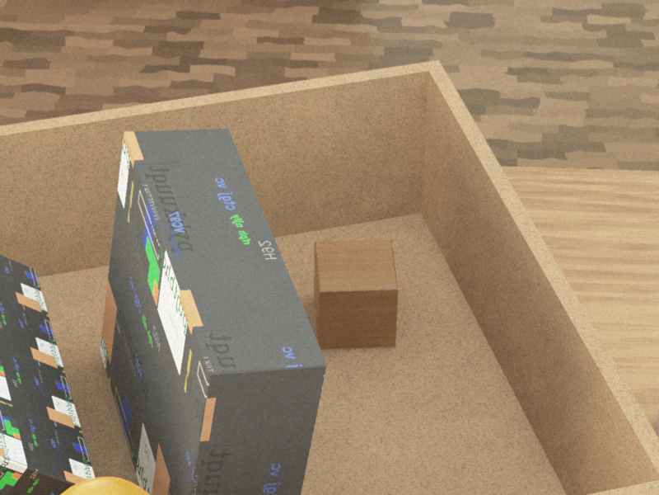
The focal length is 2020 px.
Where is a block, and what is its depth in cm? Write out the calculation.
Position in the image: (355, 294)
Edges: (354, 241), (357, 347)
Size in the image = sqrt((357 - 354)**2 + (347 - 241)**2) = 106 px
Physical size ~ 6.7 cm
Depth = focal length * physical size / size in the image = 2020 * 6.7 / 106 = 127.7 cm
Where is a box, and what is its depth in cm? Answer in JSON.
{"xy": [205, 325], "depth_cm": 102.8}
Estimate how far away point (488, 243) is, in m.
1.24
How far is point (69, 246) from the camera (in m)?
1.31
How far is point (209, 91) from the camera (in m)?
2.94
